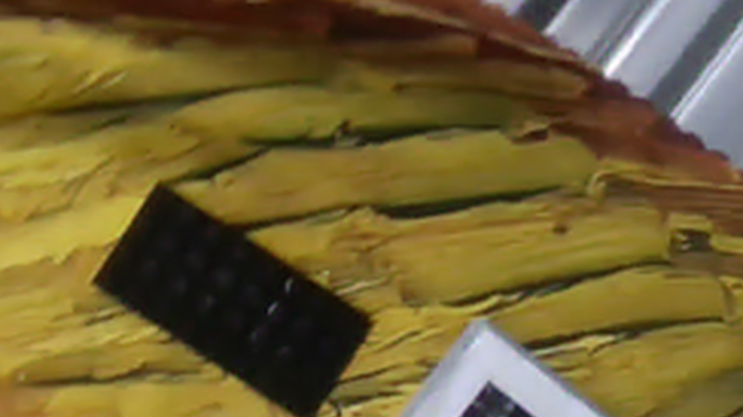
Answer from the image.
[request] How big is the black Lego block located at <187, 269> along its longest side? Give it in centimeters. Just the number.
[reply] 6.3
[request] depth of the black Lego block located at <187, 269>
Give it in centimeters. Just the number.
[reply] 34.0
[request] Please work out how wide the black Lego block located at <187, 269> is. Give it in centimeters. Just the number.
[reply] 2.9
